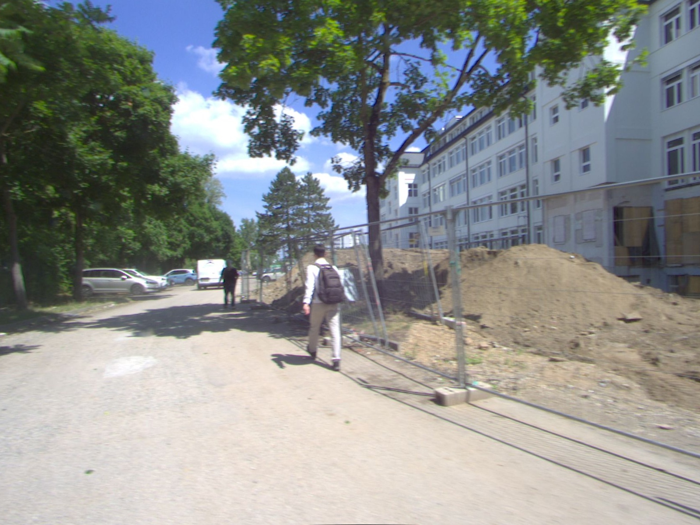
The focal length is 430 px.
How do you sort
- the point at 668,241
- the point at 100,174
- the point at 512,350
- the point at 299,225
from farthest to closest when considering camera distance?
the point at 299,225, the point at 668,241, the point at 100,174, the point at 512,350

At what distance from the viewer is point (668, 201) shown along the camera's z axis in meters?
26.7

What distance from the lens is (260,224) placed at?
71077mm

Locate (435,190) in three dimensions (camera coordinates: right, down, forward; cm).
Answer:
(1350, -1082, 6695)

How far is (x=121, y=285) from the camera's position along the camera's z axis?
1013 inches

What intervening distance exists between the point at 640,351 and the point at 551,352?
1713mm

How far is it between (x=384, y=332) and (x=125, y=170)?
1287 centimetres

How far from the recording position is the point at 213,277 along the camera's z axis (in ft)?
94.8

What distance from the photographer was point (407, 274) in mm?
13724

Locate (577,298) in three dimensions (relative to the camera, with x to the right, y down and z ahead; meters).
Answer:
(5.19, 0.78, 9.65)

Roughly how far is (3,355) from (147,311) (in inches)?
271

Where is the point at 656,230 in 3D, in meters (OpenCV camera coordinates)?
(20.05, -2.02, 27.57)

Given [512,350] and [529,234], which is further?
[529,234]

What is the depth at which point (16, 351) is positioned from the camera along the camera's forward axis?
776cm

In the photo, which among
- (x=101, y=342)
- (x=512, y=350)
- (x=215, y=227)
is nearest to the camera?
(x=512, y=350)

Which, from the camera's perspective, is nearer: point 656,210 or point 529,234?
point 656,210

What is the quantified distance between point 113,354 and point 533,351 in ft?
22.9

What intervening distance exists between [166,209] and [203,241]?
3514 cm

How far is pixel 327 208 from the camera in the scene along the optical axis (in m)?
72.0

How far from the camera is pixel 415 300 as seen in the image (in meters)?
12.3

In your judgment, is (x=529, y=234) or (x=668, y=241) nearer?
(x=668, y=241)

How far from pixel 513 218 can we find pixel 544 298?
36829 mm

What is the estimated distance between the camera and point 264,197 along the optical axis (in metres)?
73.1
